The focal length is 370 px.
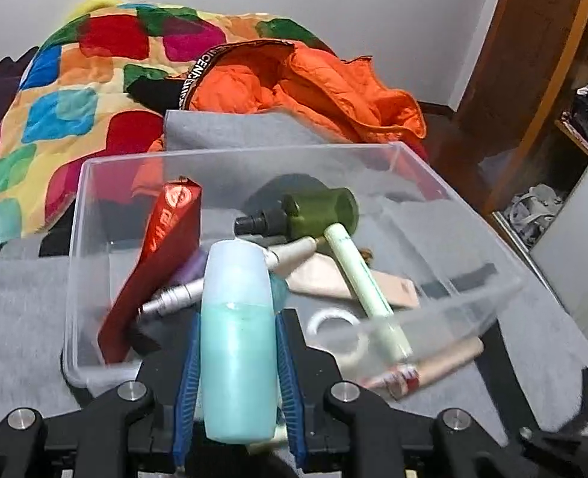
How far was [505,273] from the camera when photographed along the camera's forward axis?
218 mm

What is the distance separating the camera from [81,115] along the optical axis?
0.500 meters

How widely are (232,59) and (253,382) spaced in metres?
0.530

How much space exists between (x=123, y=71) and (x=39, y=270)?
1.718ft

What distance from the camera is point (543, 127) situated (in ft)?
3.727

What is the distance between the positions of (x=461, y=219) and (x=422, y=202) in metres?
0.045

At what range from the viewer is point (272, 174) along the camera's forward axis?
27.5 cm

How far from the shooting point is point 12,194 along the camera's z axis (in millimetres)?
378

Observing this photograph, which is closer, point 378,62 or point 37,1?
point 37,1

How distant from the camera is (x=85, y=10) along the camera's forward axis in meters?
1.156

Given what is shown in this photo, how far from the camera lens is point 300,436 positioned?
0.072 meters

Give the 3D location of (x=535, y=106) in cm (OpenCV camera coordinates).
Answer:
(139.3, -71.3, 165.9)

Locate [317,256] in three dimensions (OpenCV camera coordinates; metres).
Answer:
(0.017, 0.013, 0.269)

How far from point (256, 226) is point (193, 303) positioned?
8.7 cm

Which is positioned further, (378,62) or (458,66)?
(458,66)

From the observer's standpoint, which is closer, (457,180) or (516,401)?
(516,401)

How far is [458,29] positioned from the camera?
189.3 cm

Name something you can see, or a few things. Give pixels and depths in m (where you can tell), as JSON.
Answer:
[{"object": "green bottle", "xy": [318, 209], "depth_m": 0.272}, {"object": "clear plastic bin", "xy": [469, 303]}, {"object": "quilted bed", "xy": [120, 80], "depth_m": 0.571}, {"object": "pale teal bottle", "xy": [239, 338], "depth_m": 0.107}, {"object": "red packet", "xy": [162, 255], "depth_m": 0.200}, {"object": "pale green tube", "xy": [368, 288], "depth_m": 0.246}]
